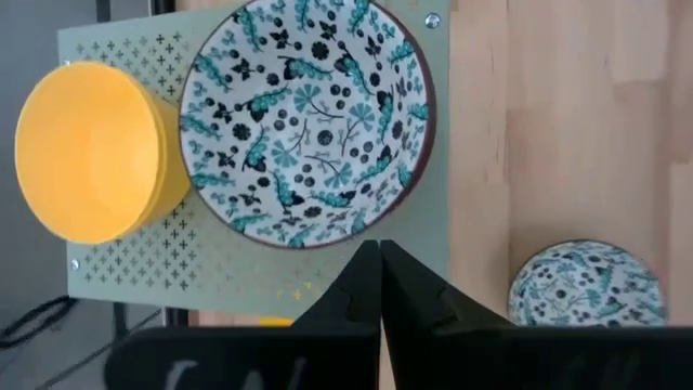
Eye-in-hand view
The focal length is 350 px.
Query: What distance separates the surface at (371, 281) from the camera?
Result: About 7.7 cm.
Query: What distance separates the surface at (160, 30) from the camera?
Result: About 26.9 cm.
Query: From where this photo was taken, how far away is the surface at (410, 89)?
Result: About 15.8 cm.
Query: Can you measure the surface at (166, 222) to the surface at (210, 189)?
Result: About 13.9 cm.
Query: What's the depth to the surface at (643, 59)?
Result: About 32.1 cm.
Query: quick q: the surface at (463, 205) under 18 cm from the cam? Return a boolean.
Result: False
